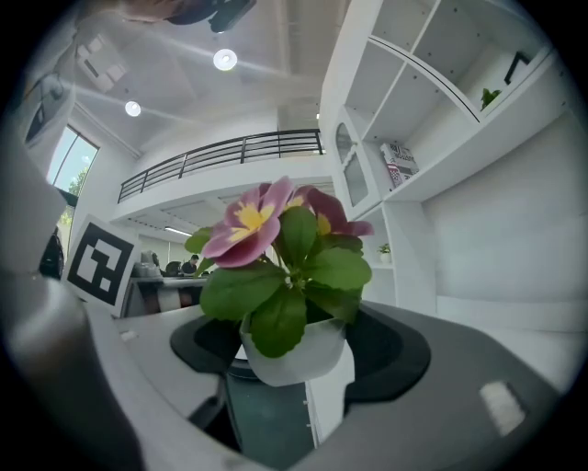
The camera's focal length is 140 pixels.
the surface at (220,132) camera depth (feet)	9
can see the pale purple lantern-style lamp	no
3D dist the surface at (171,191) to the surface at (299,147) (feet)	9
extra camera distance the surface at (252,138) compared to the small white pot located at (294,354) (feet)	8
